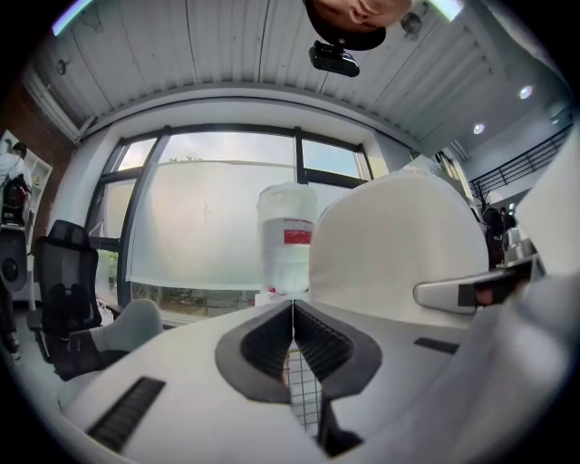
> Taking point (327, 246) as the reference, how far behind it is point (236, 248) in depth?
891 mm
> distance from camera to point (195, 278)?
964 mm
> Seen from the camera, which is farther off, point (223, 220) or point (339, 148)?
Point (339, 148)
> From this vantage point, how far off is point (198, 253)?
1008 mm
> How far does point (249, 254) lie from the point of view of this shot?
1095 mm
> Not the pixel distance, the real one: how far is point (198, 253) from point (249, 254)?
443 mm
